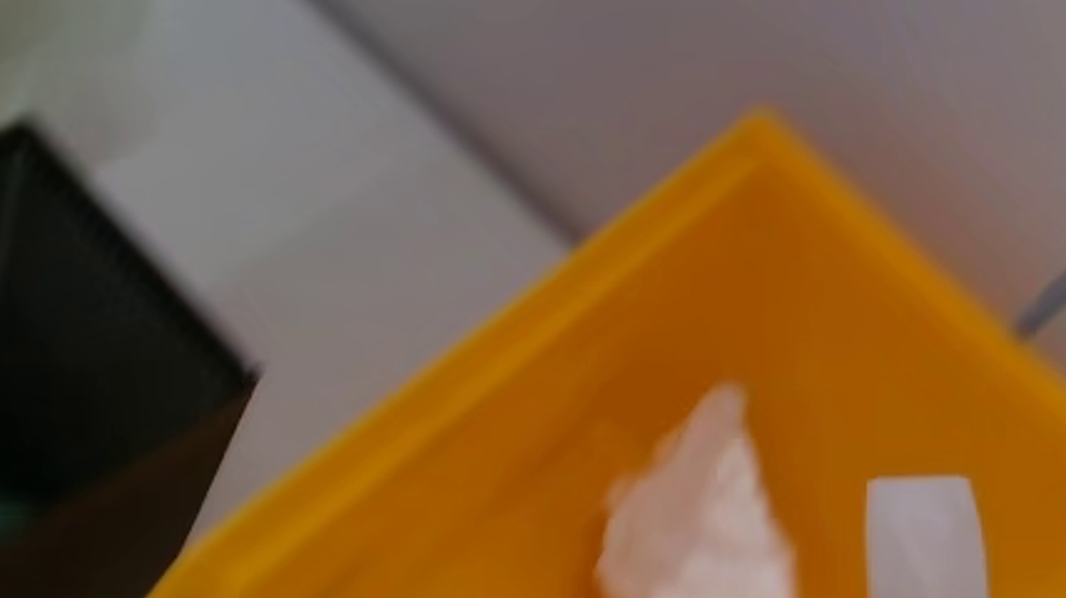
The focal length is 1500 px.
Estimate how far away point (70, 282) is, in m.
0.303
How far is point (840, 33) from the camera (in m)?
0.388
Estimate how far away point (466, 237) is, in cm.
47.2
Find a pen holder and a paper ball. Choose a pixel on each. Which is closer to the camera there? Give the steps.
Pen holder: pixel (38, 392), depth ≈ 33.0 cm
Paper ball: pixel (693, 551), depth ≈ 36.7 cm
Comparison: 33.0 < 36.7
Answer: pen holder
